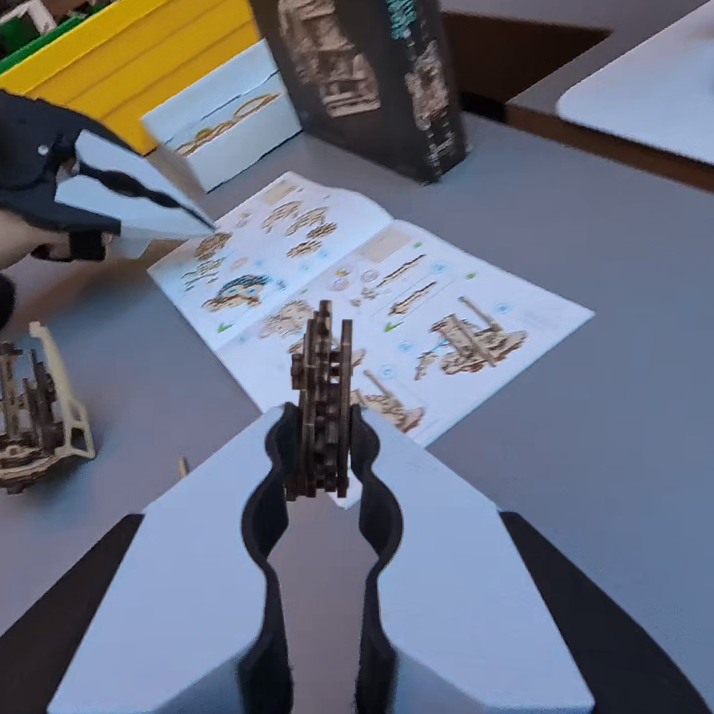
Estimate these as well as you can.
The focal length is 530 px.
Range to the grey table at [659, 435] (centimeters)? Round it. I'd estimate 20 cm.
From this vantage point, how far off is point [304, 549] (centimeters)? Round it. Estimated at 21 cm.
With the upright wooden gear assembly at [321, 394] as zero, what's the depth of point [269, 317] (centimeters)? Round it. 19 cm more distance.
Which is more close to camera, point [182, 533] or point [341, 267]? Point [182, 533], I think.
